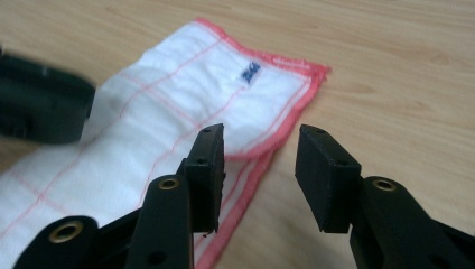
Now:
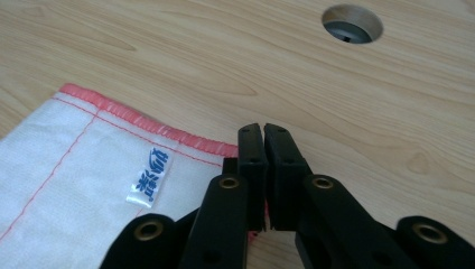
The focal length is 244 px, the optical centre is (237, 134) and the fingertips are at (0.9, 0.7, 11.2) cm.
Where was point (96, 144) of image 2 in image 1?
[219, 53]
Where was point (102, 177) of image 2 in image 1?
[222, 68]
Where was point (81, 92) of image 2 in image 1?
[212, 26]
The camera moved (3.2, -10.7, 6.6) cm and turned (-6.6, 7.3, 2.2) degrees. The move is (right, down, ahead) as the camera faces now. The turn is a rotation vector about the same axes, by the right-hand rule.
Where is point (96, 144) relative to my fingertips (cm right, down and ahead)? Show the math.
Match in image 1: (219, 53)
Lens distortion: small
Without the rotation = (219, 53) rotated by (6.6, -7.3, -2.2) degrees = (182, 20)
Disparity in y = 20 − 144 = -124 px
Pixels from centre = 20 − 134 = -114 px
Depth = (focal length × move down − pixels from centre × move ahead) ÷ disparity = (244 × (-10.7) − (-114) × 6.6) ÷ (-124) = (-2610.8 − (-752.4)) ÷ (-124) = -1858.4 ÷ (-124) = 15.0 cm
Right of the camera = (x − centre x) × depth ÷ focal length = (96 − 237) × 15.0 ÷ 244 = -8.7 cm
Down from the camera = (y − centre y) × depth ÷ focal length = (144 − 134) × 15.0 ÷ 244 = 0.6 cm
Offset = (right, down, depth) − fingertips = (-8.7, 0.6, 15.0) − (0.9, 0.7, 11.2) = (-9.6, -0.1, 3.8) cm
Is that point where the fingertips would close? no
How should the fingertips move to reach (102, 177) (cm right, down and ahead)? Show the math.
Match in image 1: (222, 68)
Lens distortion: small
Without the rotation = (222, 68) rotated by (6.6, -7.3, -2.2) degrees = (186, 37)
Disparity in y = 37 − 177 = -140 px
Pixels from centre = 37 − 134 = -97 px
Depth = (focal length × move down − pixels from centre × move ahead) ÷ disparity = (244 × (-10.7) − (-97) × 6.6) ÷ (-140) = (-2610.8 − (-640.2)) ÷ (-140) = -1970.6 ÷ (-140) = 14.1 cm
Right of the camera = (x − centre x) × depth ÷ focal length = (102 − 237) × 14.1 ÷ 244 = -7.8 cm
Down from the camera = (y − centre y) × depth ÷ focal length = (177 − 134) × 14.1 ÷ 244 = 2.5 cm
Offset = (right, down, depth) − fingertips = (-7.8, 2.5, 14.1) − (0.9, 0.7, 11.2) = (-8.7, 1.8, 2.9) cm
Is that point where the fingertips would close? no
